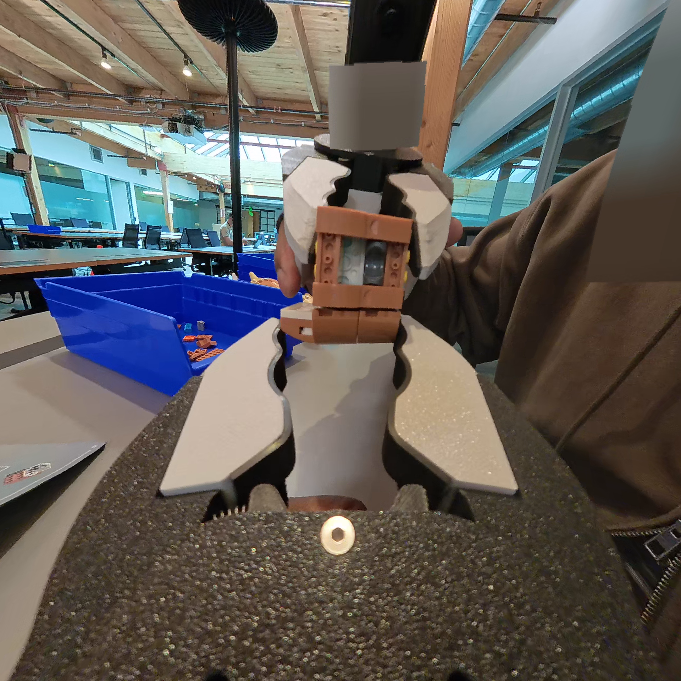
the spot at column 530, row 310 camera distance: 0.296 m
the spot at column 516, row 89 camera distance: 3.039 m
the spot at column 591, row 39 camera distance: 2.122 m
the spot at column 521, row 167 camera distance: 3.938 m
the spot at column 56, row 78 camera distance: 4.940 m
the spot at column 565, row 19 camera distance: 2.402 m
